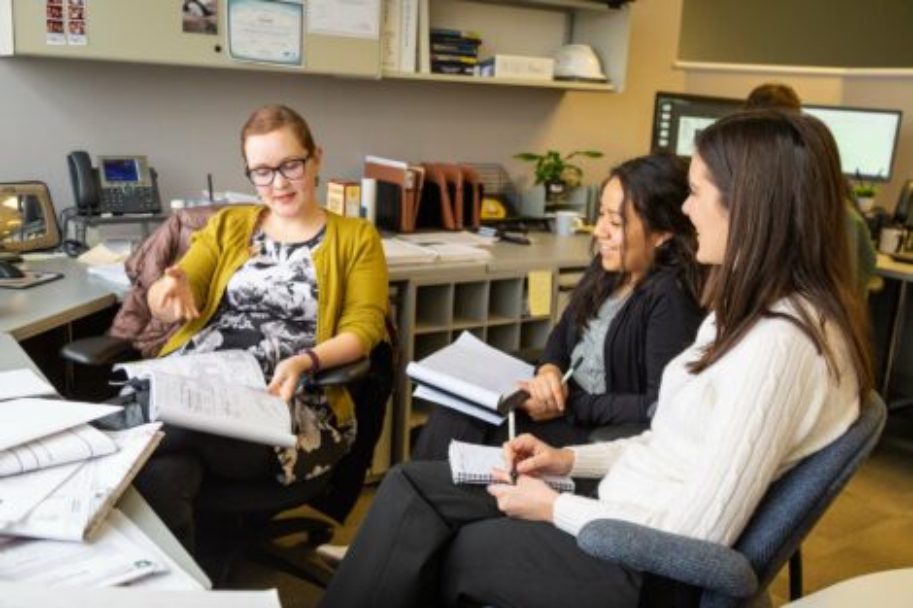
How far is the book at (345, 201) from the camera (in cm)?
289.3
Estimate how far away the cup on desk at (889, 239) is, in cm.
365.6
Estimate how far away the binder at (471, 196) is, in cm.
333.4
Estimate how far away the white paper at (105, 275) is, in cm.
228.9
